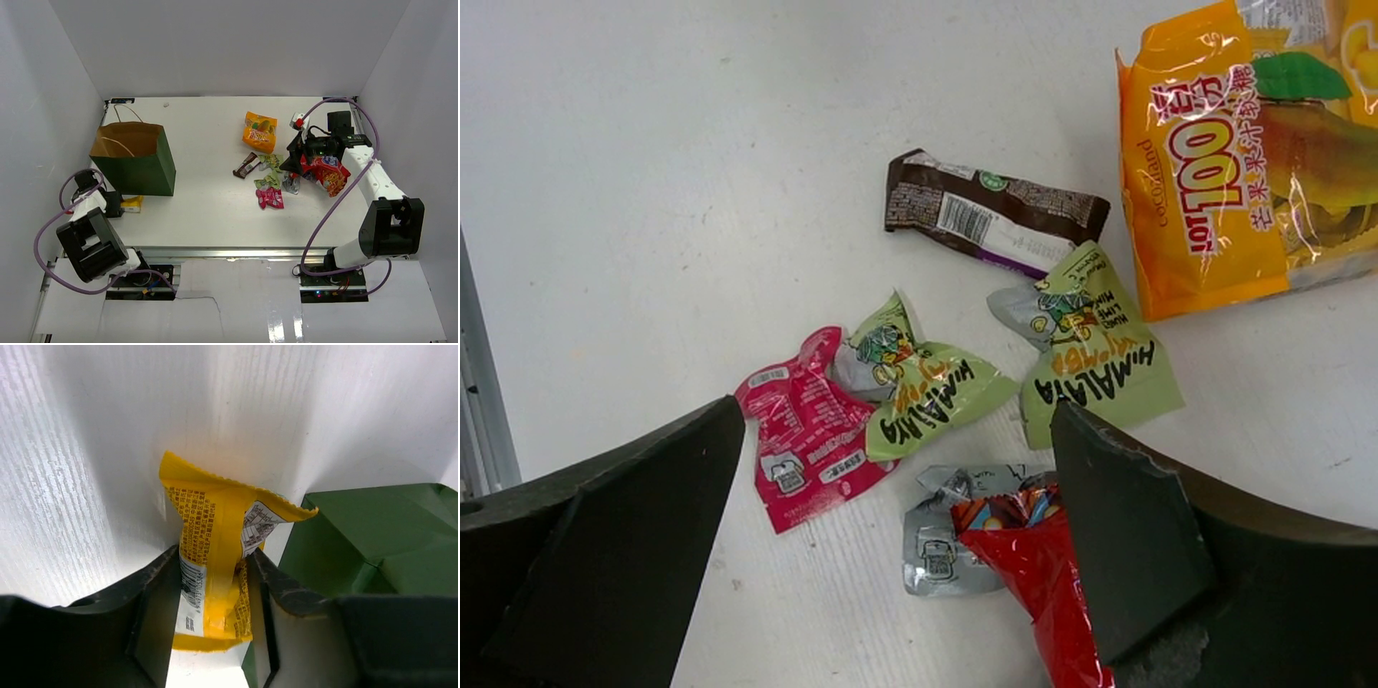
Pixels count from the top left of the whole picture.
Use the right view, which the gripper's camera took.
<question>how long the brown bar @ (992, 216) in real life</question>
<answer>Somewhere around 4.6 in.</answer>
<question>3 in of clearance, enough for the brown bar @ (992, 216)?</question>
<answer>Yep.</answer>
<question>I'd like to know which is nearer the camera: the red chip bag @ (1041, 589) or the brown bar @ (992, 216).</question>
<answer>Pretty sure it's the red chip bag.</answer>
